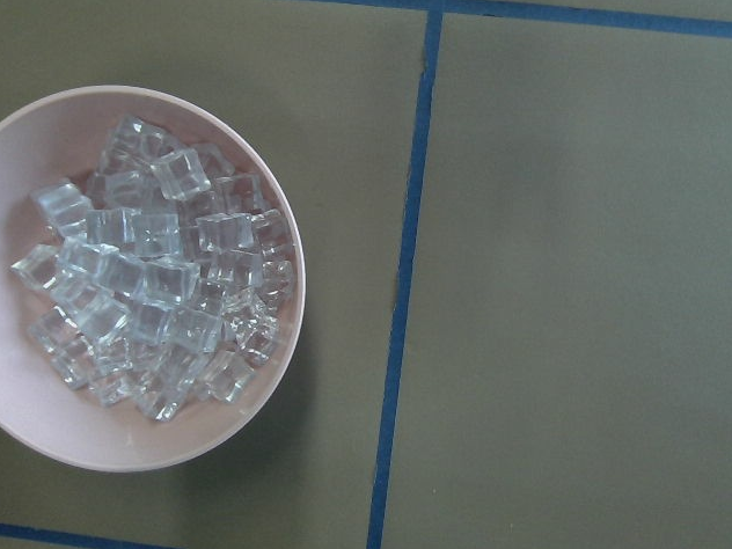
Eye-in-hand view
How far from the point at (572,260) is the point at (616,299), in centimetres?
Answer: ~4 centimetres.
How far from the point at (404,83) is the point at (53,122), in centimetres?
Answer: ~21 centimetres.
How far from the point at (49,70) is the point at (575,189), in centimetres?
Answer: ~37 centimetres.
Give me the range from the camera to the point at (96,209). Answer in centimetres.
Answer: ~32 centimetres.
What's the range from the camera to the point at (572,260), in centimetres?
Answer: ~36 centimetres.
